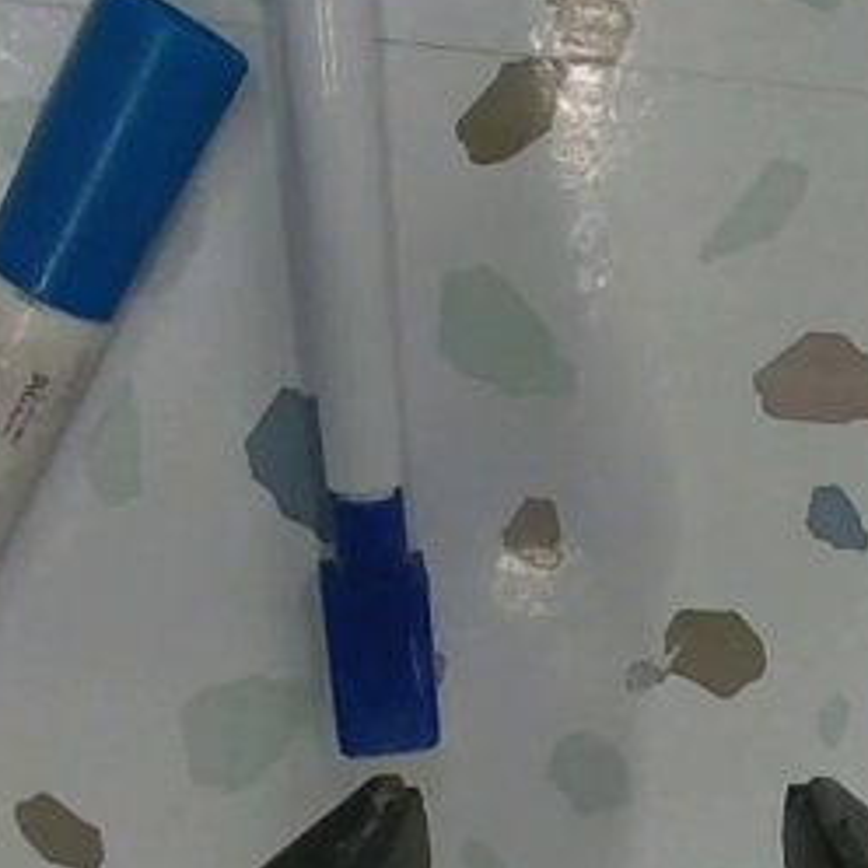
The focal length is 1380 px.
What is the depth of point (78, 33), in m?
0.13
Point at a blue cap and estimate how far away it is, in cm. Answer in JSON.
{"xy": [117, 152], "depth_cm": 13.5}
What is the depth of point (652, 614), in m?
0.18
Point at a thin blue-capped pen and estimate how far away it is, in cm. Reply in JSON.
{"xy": [334, 309], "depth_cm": 15.4}
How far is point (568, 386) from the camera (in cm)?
16.8
